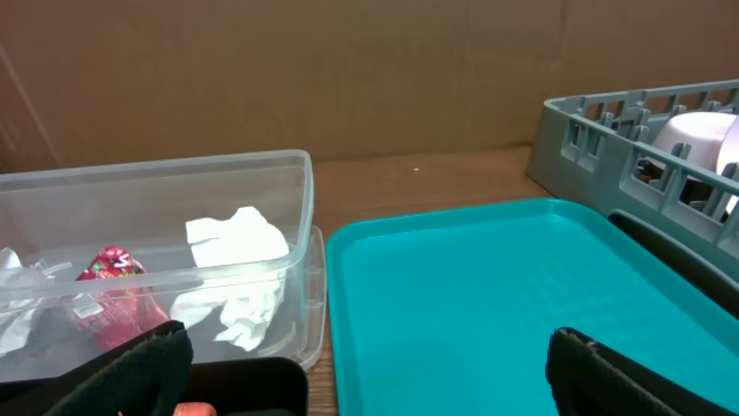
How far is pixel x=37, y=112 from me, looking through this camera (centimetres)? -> 54.9 centimetres
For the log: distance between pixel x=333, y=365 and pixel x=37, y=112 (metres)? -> 0.597 metres
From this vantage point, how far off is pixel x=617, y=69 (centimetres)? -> 57.8 centimetres
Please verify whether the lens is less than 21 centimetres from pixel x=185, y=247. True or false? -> False
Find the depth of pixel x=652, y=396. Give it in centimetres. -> 6.2 centimetres
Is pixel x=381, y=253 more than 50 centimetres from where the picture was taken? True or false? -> False
